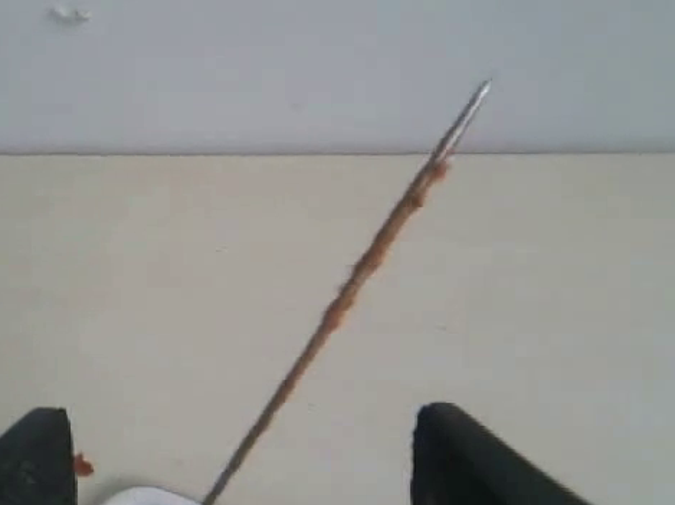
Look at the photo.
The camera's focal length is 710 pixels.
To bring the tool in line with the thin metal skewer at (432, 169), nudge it right.
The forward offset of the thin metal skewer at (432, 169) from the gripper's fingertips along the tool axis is 262 mm.
